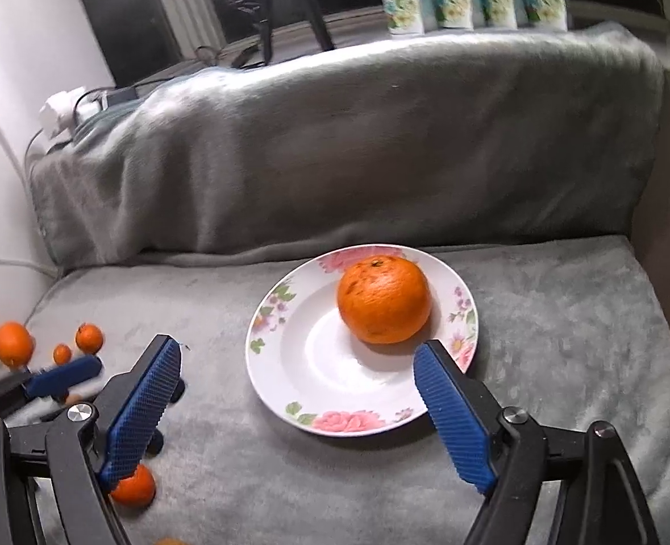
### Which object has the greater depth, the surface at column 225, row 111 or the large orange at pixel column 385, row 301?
surface at column 225, row 111

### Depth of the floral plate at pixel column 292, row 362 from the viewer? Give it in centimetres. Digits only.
27.2

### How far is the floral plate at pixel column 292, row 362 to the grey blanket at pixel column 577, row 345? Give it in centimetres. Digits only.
22.9

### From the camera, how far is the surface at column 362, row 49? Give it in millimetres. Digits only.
248

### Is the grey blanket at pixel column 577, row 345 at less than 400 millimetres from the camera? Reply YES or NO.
YES.

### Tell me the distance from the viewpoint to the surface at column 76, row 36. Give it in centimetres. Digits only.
44.2

